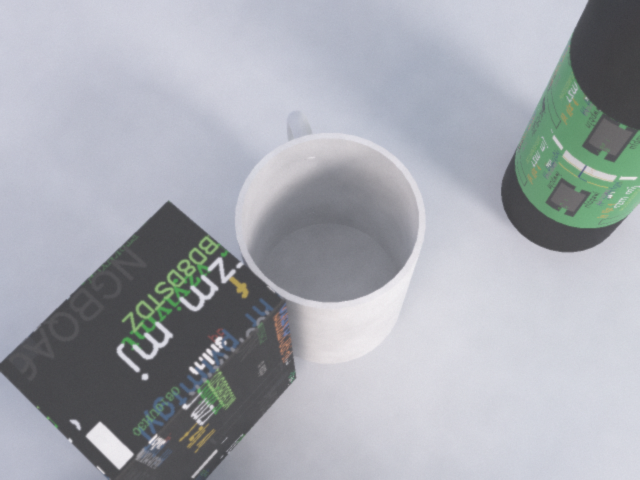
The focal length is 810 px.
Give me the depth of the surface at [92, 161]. 51.5 centimetres
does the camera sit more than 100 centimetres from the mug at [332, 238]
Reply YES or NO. NO
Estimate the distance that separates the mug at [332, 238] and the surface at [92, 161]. 16.2 centimetres
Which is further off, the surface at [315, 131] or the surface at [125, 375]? the surface at [315, 131]
